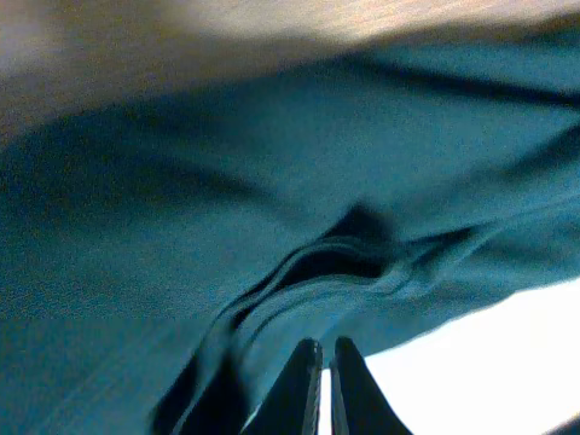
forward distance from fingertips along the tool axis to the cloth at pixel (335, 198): 10.0 cm
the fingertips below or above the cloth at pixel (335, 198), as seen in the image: below
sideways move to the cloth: 0.9 cm right
